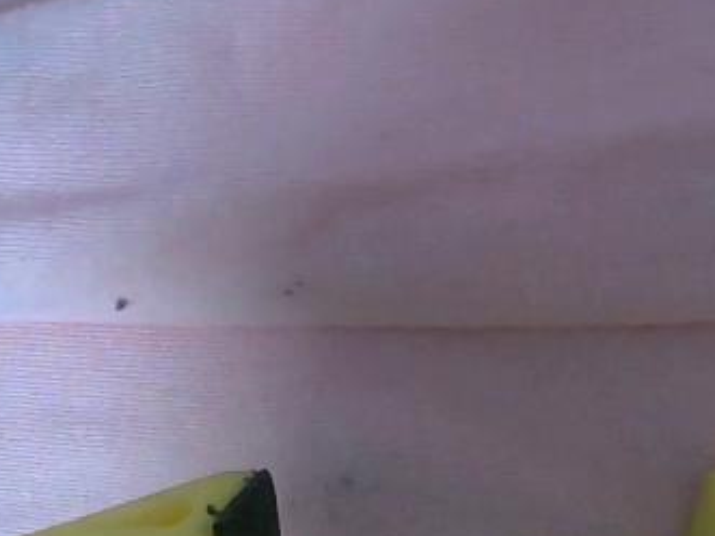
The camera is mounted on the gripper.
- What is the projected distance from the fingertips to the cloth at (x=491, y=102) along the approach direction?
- 2.3 cm
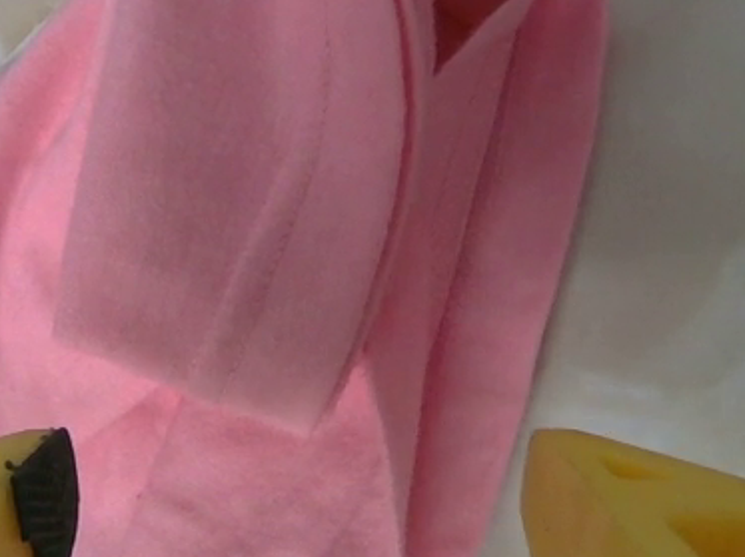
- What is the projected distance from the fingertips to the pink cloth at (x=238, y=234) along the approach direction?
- 4.6 cm
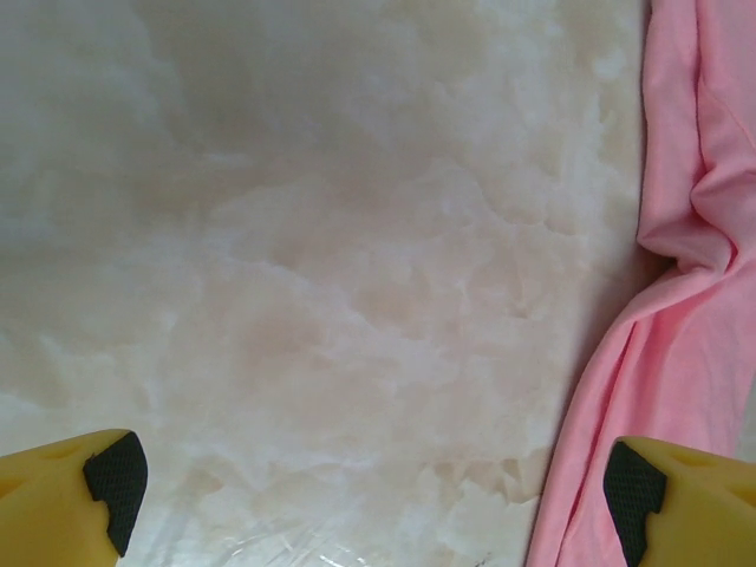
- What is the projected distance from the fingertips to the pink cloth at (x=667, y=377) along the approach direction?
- 11.8 cm
